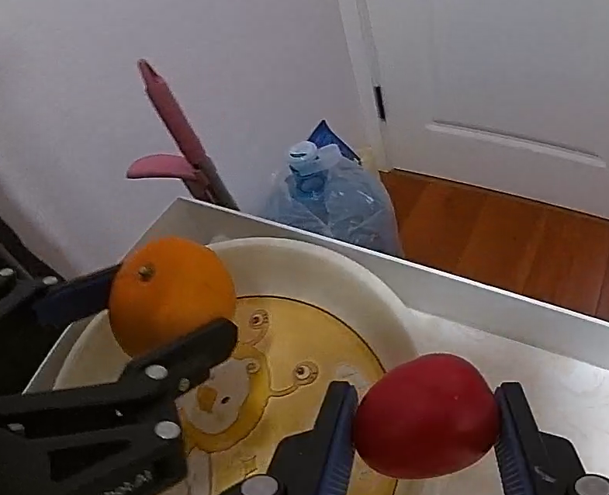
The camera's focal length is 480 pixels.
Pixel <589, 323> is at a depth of 164 millimetres.
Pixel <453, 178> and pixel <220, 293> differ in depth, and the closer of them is pixel <220, 293>.
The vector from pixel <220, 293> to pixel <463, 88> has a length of 1054 millimetres.
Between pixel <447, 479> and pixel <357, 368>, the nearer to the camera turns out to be pixel <447, 479>.
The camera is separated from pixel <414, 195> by 1336 millimetres.
